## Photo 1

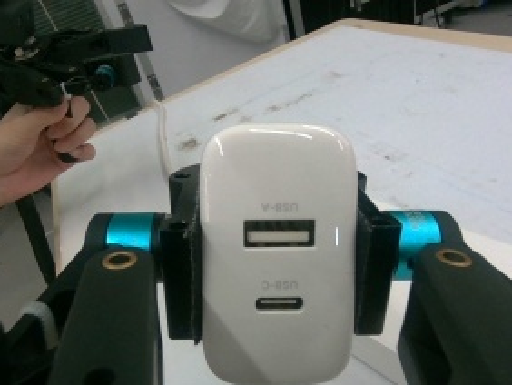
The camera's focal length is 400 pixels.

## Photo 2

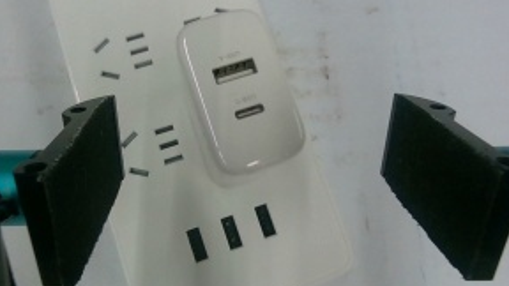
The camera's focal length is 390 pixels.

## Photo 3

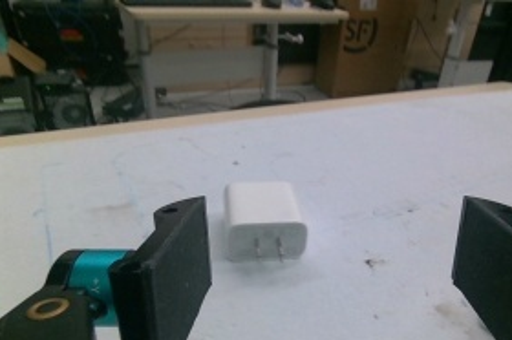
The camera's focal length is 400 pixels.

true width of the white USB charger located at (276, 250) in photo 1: 3.3 cm
